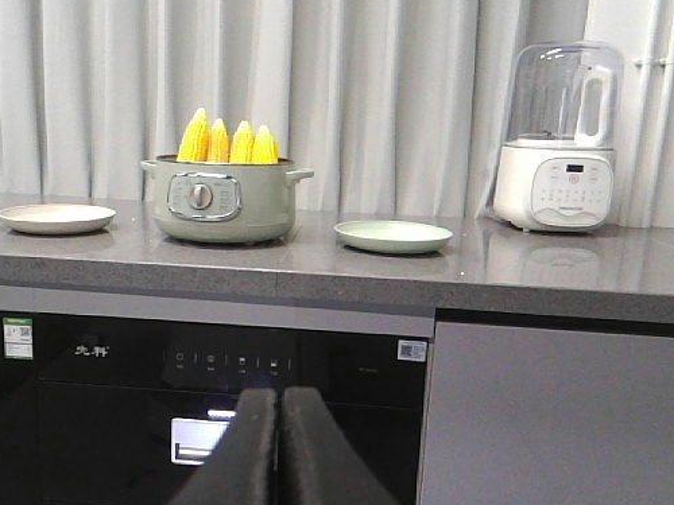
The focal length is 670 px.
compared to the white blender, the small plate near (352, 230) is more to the left in this shot.
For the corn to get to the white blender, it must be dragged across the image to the right.
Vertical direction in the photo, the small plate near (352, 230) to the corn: up.
